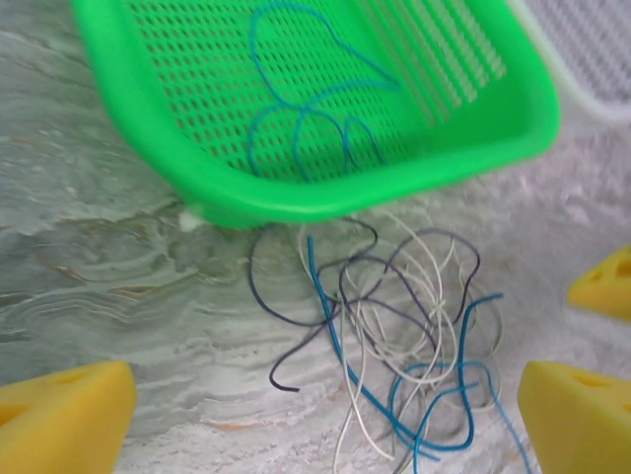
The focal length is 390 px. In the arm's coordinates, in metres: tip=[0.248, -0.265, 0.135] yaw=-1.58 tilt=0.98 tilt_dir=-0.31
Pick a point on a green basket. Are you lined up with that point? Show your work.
Green basket: pixel (463, 106)
Where the gripper would land if lowered vertically: (227, 409)
Gap right in the image ≈ 0.139 m
Gap up in the image ≈ 0.205 m
Image right, in the arm's axes = (cos(yaw), sin(yaw)) = (cos(-1.58), sin(-1.58)) = (-0.009, -1.000)
Image up, in the arm's axes = (-sin(yaw), cos(yaw)) = (1.000, -0.009)
Move = gap right · image right + gap up · image up = 0.139 · (-0.009, -1.000) + 0.205 · (1.000, -0.009) = (0.204, -0.141) m
Target = tip + move = (0.248, -0.265) + (0.204, -0.141) = (0.452, -0.406) m
Length of the move = √(0.204² + (-0.141)²) = 0.248 m
Lined up (within 0.02 m)? 0.248 ≥ 0.02, so no
